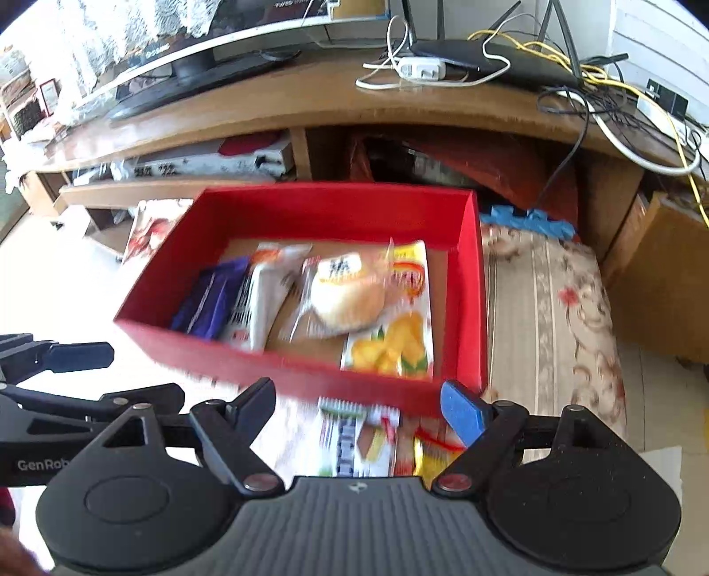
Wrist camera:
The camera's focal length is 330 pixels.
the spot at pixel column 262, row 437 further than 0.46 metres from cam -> no
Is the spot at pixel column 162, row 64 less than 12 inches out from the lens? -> no
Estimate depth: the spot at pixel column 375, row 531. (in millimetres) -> about 45 millimetres
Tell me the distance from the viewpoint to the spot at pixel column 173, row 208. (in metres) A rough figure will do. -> about 0.42 metres
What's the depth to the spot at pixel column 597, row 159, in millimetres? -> about 352 millimetres
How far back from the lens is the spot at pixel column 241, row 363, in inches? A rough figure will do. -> about 8 inches
